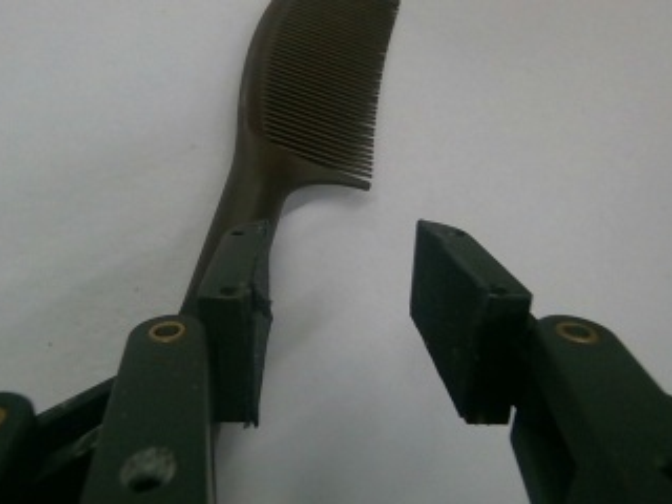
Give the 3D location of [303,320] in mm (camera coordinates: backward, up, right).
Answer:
(-138, -21, -10)

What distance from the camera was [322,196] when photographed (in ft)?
0.517

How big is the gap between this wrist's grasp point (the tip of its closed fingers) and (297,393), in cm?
4.3

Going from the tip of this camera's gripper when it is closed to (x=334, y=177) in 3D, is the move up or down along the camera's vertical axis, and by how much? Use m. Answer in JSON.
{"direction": "up", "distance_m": 0.028}

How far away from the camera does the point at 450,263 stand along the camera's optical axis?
87 millimetres

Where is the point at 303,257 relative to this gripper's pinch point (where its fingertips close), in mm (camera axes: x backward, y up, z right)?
(-35, 0, -11)

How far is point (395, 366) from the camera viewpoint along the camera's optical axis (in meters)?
0.139

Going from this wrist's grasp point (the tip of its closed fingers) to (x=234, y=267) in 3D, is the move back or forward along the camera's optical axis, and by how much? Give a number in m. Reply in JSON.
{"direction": "back", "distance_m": 0.030}

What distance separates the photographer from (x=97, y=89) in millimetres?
156

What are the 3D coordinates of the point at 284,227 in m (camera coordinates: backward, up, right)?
(-0.150, 0.008, -0.017)

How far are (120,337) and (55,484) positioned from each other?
0.236 feet

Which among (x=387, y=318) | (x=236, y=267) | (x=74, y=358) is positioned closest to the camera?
(x=236, y=267)

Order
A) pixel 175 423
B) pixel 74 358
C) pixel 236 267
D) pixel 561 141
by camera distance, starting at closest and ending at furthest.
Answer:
pixel 175 423 < pixel 236 267 < pixel 74 358 < pixel 561 141

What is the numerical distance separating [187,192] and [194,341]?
91 mm

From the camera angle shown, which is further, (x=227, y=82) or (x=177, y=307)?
(x=227, y=82)

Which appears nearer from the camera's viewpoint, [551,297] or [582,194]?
[551,297]

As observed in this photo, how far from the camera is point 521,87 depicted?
0.653 feet

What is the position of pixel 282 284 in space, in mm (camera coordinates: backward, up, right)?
(-142, -10, -17)

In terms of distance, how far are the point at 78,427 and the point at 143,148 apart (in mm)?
110

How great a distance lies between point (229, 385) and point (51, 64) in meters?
0.148

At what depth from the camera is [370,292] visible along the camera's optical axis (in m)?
0.147

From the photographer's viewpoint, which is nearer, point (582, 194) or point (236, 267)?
point (236, 267)

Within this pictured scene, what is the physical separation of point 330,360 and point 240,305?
0.068 meters

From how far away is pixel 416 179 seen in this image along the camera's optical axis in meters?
0.168

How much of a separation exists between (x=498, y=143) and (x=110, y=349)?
157 millimetres

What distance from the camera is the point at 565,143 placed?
0.626ft

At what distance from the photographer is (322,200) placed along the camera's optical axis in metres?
0.157
